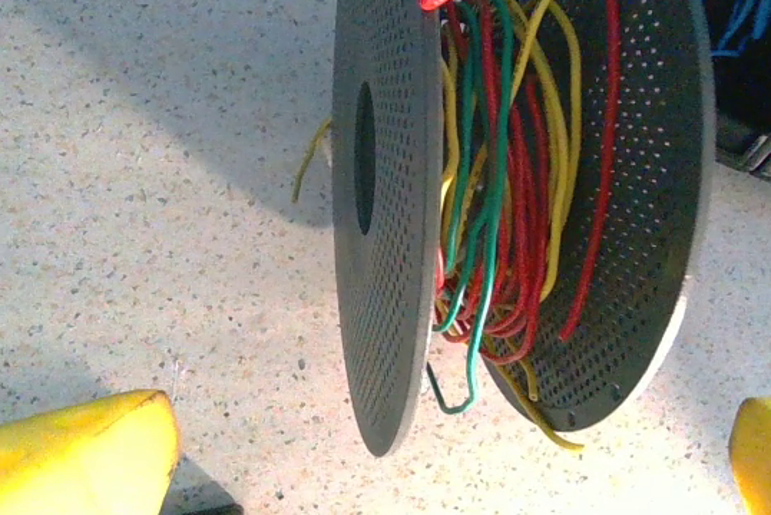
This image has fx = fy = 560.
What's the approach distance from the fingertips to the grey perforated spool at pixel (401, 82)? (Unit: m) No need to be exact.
0.06
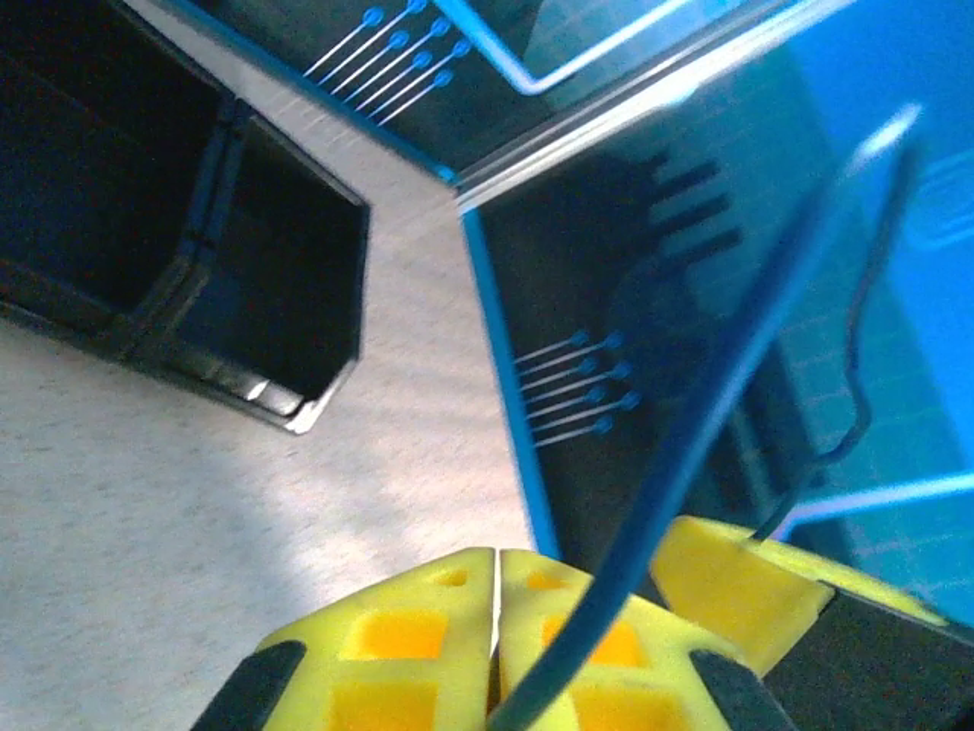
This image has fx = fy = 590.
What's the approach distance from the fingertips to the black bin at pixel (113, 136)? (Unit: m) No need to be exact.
0.33
